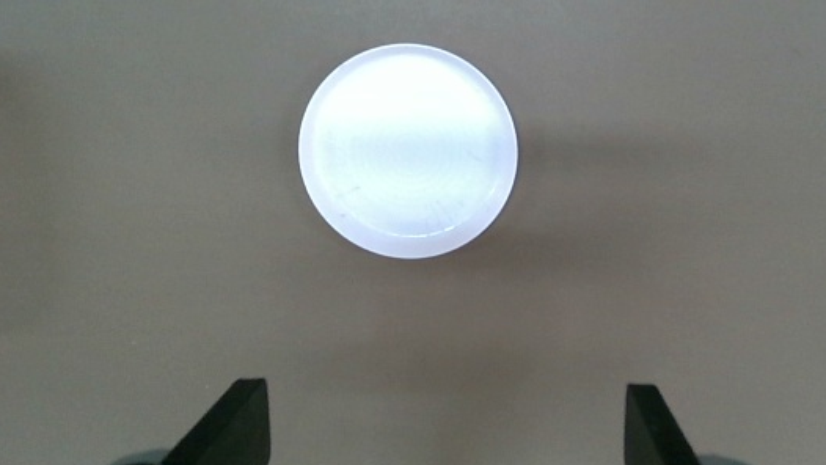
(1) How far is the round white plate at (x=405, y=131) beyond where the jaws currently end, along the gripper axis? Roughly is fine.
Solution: Roughly 37 centimeters.
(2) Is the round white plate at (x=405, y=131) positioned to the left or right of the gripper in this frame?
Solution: Left.
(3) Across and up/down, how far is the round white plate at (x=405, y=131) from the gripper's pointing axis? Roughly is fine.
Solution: Left by 6 centimeters, up by 6 centimeters.
